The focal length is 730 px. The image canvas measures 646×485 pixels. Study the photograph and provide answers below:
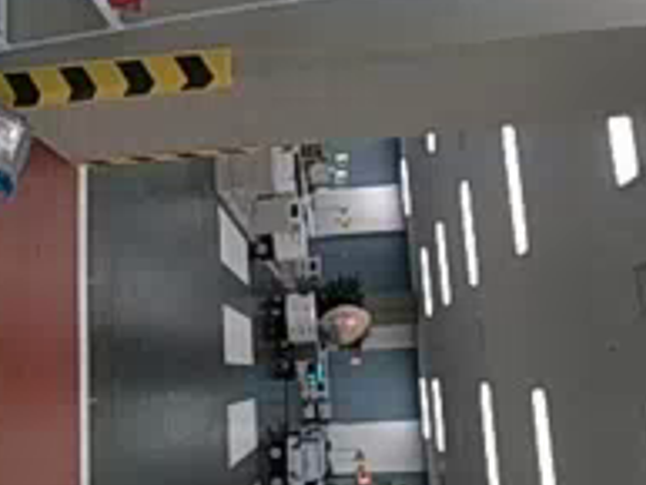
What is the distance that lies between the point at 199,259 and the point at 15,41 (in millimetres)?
3683

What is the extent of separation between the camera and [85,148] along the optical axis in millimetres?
2777

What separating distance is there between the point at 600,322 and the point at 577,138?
1210 mm

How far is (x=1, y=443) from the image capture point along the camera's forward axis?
2376 mm

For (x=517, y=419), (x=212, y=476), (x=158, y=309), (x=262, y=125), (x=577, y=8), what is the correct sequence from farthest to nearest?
(x=517, y=419) → (x=212, y=476) → (x=158, y=309) → (x=262, y=125) → (x=577, y=8)

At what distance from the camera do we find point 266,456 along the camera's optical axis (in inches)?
347.44

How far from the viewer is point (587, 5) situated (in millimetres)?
2197

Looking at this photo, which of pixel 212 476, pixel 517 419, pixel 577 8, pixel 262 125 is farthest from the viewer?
pixel 517 419

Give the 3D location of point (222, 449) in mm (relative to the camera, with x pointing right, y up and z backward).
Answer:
(-875, -1780, -6177)

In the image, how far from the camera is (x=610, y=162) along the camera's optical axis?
4442 millimetres

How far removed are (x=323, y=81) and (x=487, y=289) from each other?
20.601ft

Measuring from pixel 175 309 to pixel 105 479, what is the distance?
169.8cm

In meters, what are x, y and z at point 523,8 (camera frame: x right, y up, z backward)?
(0.580, 0.689, -2.205)

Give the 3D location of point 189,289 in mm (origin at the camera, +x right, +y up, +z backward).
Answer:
(-1012, -350, -5365)

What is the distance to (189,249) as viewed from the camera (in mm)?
5469

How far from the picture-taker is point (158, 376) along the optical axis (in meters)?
4.354

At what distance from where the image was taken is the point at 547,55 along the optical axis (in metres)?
2.313

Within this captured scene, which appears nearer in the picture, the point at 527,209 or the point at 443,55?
the point at 443,55

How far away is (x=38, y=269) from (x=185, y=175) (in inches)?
113.49

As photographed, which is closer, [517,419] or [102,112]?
[102,112]

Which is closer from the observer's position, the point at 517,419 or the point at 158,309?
the point at 158,309

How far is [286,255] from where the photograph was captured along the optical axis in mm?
9375

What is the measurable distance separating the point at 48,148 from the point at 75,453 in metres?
1.300
